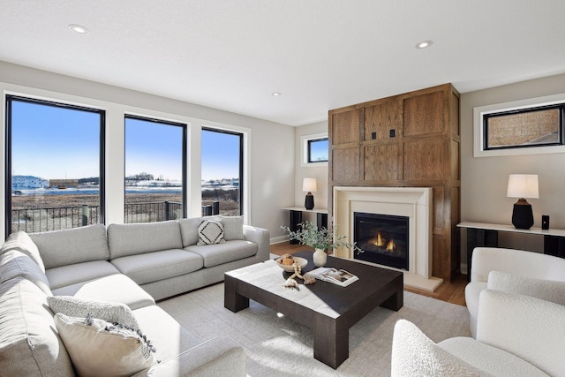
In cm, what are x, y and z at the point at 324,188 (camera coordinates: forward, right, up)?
(573, 86, 0)

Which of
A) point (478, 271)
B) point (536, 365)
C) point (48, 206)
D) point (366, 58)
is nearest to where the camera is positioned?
point (536, 365)

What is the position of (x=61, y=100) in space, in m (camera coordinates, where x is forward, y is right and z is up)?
(3.35, -2.65, 1.06)

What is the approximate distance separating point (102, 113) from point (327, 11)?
321 cm

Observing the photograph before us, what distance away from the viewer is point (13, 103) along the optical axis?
319cm

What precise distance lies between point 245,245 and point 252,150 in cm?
220

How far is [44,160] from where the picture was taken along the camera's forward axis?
3.42m

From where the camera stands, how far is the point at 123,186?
3854mm

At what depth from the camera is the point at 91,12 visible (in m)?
2.12

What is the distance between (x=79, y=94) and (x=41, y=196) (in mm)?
1331

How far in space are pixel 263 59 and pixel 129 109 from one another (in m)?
2.15

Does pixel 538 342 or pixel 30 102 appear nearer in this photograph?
pixel 538 342

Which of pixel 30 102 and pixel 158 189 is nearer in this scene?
pixel 30 102

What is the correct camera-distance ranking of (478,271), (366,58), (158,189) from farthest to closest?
(158,189) > (366,58) > (478,271)

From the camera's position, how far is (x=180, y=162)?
4578mm

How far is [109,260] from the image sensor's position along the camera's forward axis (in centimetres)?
309

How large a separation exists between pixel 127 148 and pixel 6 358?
12.1 ft

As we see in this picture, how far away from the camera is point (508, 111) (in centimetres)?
369

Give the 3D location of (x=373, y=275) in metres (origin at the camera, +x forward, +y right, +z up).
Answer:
(2.71, 0.89, -0.84)

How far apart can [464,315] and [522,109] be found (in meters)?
2.77

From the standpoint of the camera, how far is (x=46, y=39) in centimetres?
252

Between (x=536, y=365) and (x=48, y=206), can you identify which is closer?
(x=536, y=365)

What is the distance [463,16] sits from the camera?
2.16 meters
